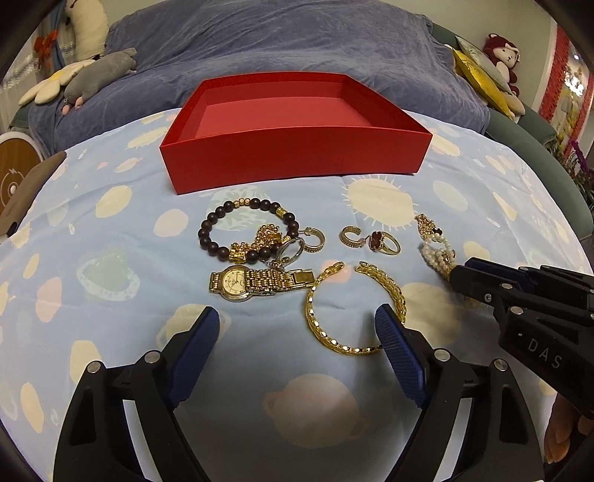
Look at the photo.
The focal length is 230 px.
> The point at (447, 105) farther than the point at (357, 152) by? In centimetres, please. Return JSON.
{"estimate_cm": 51.0}
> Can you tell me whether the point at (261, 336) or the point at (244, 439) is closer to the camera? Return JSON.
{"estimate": "point at (244, 439)"}
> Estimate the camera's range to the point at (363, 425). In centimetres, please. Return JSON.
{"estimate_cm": 8.7}
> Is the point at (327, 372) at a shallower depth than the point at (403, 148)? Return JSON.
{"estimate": true}
